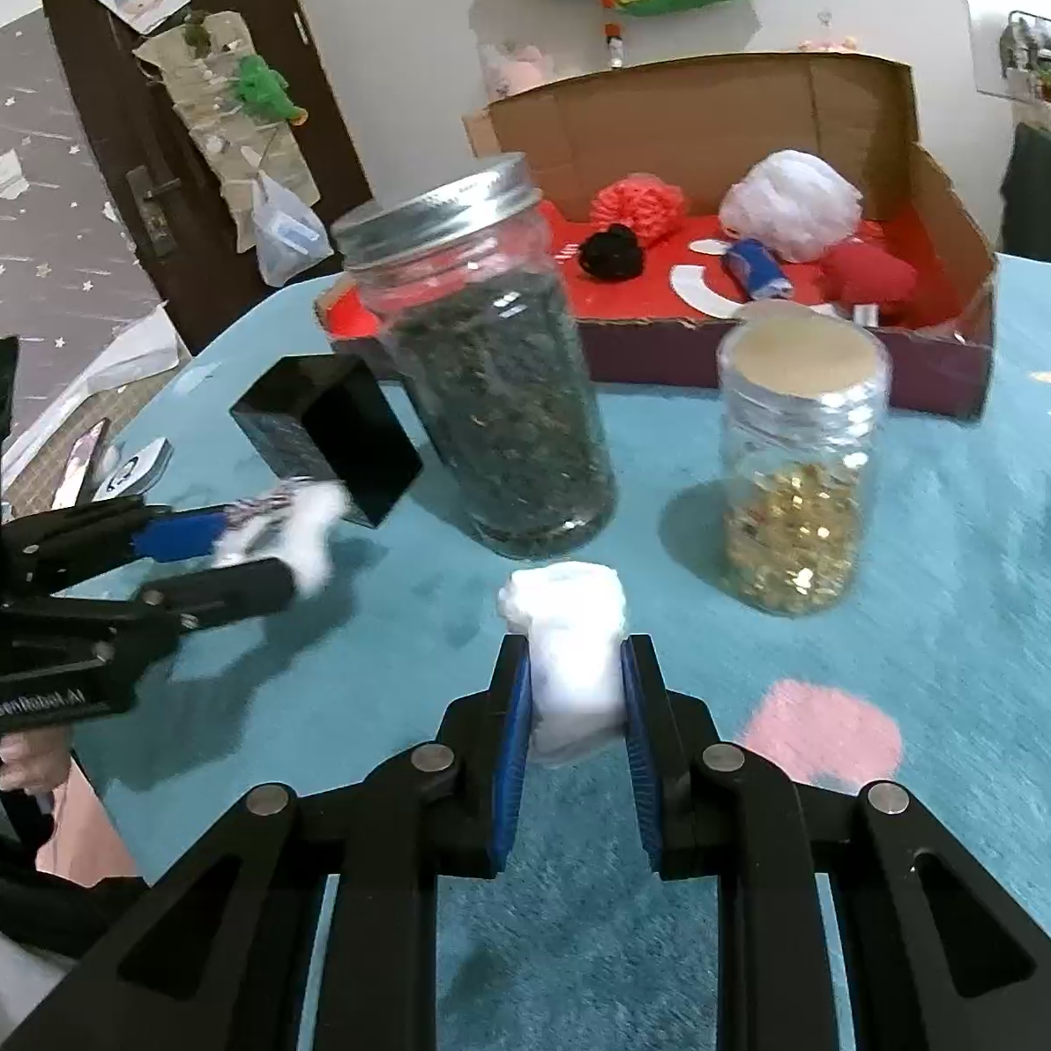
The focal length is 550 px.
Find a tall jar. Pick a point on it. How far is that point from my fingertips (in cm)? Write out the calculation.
Where the fingertips would meet: at (576, 664), depth ≈ 12.9 cm
Tall jar: at (497, 374), depth ≈ 14.3 cm
Ahead = object depth − fingertip depth = 14.3 − 12.9 = 1.4 cm
Right of the fingertips ≈ -2.1 cm
Down from the fingertips ≈ -7.4 cm
Total distance = √(ahead² + right² + down²) = √(1.4² + (-2.1)² + (-7.4)²) = 7.8 cm
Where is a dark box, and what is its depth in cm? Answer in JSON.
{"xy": [330, 437], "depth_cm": 20.0}
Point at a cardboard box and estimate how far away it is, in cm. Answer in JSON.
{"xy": [708, 127], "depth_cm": 33.9}
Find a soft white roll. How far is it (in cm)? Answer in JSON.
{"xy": [569, 648], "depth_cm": 11.1}
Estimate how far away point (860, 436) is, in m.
0.108
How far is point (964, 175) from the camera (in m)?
0.794
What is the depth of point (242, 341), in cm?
52.7
